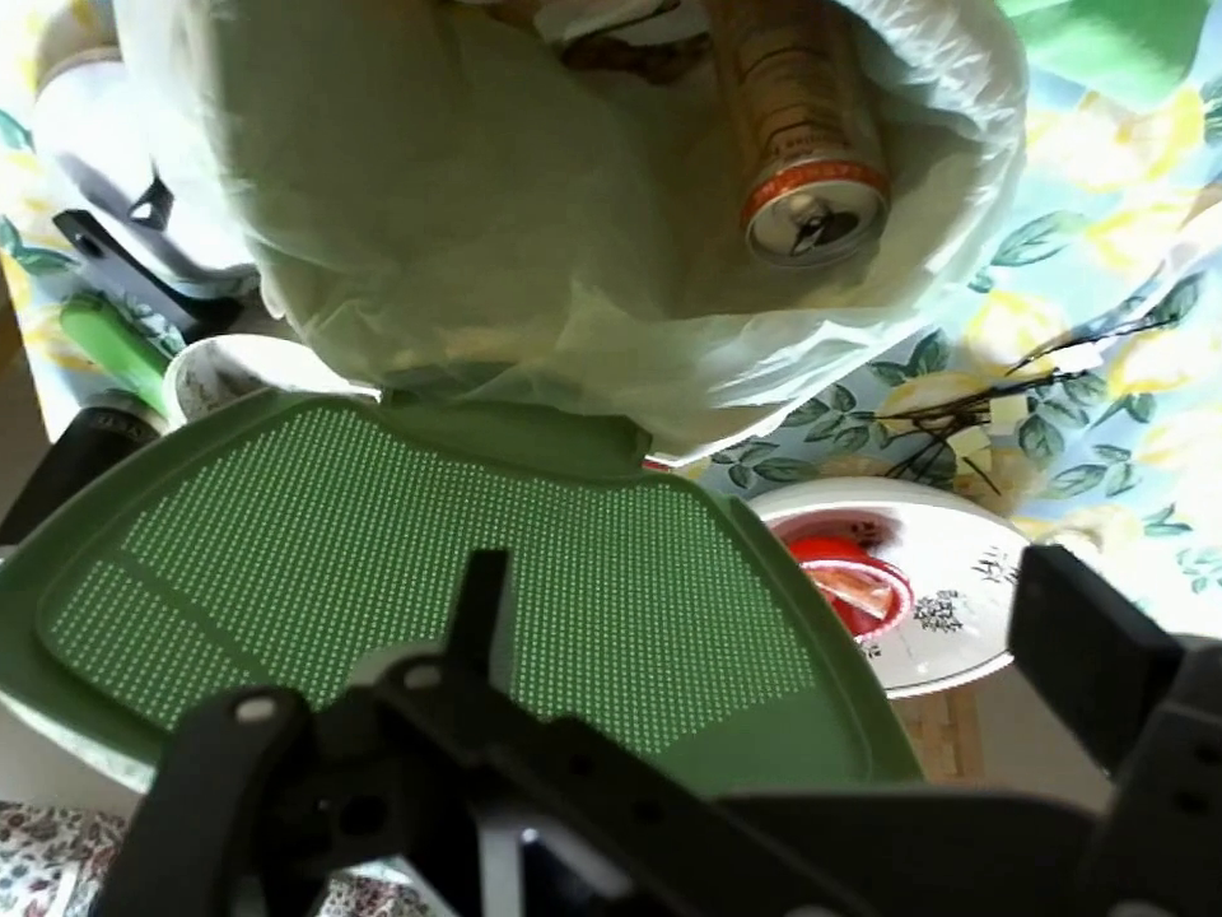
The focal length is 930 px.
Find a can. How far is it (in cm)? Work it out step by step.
Pixel: (787, 52)
Edge pixels: (737, 137), (870, 114)
Apparent size = √((870 - 737)² + (137 - 114)²) = 135 px
Physical size ≈ 5.0 cm
Depth = focal length × physical size / apparent size = 930 × 5.0 / 135 = 34.4 cm
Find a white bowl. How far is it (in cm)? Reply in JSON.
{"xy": [934, 533], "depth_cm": 76.0}
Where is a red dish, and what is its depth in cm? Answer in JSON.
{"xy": [861, 583], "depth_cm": 78.9}
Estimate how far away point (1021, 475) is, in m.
0.75
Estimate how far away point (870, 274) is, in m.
0.35
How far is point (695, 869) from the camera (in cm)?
7.5
